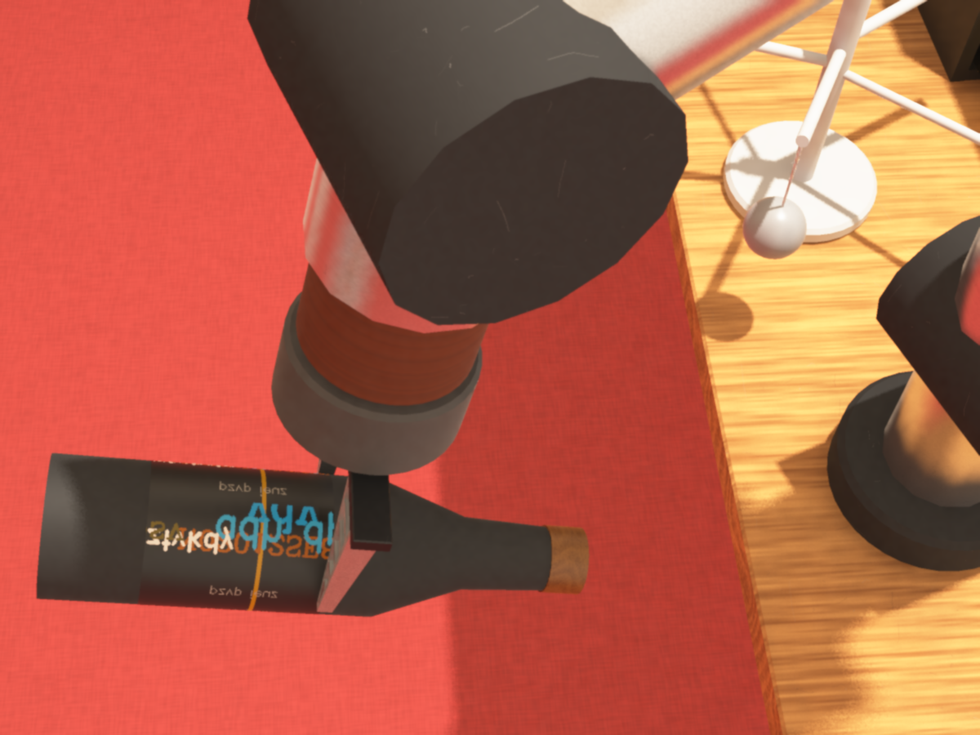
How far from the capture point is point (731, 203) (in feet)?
3.415

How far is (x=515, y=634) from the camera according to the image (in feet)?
5.362

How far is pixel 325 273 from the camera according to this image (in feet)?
1.530

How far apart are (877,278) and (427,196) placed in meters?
0.684

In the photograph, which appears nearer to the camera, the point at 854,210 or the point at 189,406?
the point at 854,210

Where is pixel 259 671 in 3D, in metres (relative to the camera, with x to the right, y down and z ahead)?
(-0.254, 0.335, 1.597)

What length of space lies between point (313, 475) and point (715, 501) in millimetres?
1183

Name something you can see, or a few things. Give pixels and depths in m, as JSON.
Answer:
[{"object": "bottle", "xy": [269, 541], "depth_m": 0.589}]

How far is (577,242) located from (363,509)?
141 millimetres

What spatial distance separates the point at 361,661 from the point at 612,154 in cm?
127.4

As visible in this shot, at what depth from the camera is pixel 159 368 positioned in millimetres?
1818

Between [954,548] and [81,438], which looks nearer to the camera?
[954,548]

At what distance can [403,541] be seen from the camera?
606 mm

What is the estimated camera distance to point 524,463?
176.1 cm

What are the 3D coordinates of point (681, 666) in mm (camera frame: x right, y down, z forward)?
(214, 334, 1620)

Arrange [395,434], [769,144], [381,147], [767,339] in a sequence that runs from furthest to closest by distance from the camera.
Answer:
[769,144], [767,339], [395,434], [381,147]

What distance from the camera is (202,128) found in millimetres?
2052

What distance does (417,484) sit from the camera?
173.9 cm
